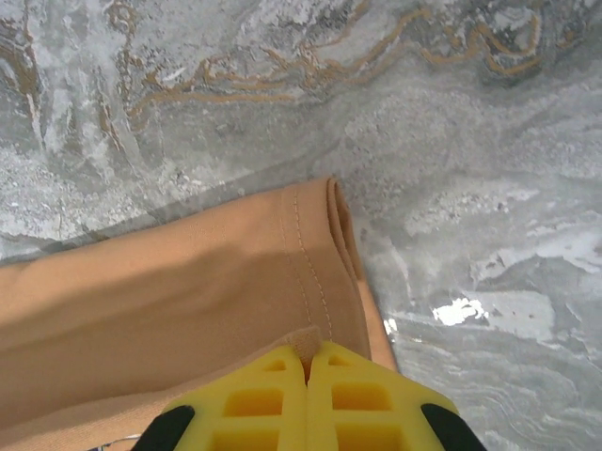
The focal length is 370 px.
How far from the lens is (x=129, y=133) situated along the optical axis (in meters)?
0.14

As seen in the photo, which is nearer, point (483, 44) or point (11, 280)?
point (483, 44)

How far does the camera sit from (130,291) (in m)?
0.15

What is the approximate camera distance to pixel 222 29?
0.13 meters

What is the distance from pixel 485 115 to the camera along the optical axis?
127 mm

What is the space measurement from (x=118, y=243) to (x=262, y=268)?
0.06m

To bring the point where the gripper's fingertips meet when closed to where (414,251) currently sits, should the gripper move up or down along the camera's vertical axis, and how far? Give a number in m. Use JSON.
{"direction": "up", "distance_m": 0.026}

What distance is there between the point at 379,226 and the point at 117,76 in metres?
0.12

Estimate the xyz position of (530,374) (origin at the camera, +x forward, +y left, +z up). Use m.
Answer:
(0.147, -0.093, -0.060)

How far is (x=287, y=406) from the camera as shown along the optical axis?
0.06m

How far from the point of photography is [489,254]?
5.45 inches

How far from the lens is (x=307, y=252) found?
0.13 metres

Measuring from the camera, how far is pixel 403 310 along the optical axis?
0.486ft

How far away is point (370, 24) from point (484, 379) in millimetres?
145

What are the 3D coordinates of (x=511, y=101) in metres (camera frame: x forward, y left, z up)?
(0.125, -0.072, 0.043)

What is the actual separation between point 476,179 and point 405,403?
0.10 m

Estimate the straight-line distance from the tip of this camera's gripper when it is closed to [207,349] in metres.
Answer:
0.07

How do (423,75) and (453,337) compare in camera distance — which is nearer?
(423,75)

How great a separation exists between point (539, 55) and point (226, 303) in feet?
0.46

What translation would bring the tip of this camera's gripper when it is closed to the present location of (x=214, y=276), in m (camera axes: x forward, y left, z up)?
(0.048, 0.035, 0.016)

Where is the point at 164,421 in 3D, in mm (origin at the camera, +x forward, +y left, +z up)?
(60, 23, -32)

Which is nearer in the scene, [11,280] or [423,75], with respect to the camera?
[423,75]

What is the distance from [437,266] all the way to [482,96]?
0.06 m

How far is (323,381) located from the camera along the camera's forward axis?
0.07 m

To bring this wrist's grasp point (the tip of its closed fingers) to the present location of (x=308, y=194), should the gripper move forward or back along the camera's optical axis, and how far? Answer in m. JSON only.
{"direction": "forward", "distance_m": 0.036}
